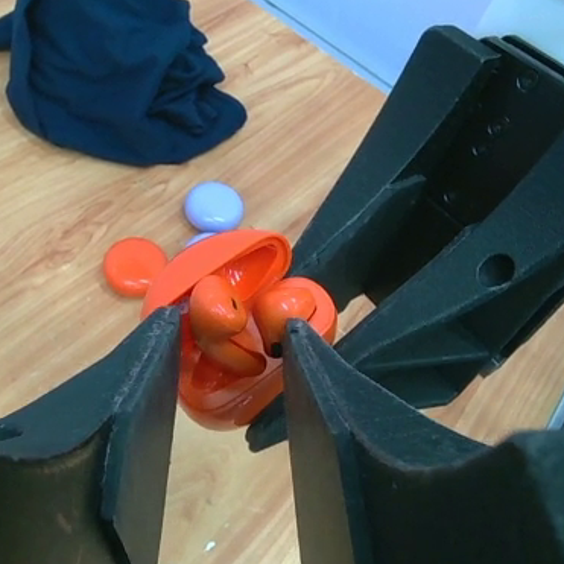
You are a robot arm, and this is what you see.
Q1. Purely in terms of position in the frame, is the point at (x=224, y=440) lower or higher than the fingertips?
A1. lower

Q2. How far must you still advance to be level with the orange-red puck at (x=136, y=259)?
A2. 0.198 meters

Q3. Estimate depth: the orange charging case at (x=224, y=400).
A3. 0.151 meters

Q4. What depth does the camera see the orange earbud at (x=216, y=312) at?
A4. 0.143 meters

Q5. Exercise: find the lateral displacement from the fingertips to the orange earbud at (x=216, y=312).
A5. left by 0.003 meters

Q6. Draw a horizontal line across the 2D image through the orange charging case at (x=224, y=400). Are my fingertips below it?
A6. no

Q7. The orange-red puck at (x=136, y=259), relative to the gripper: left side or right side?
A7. left

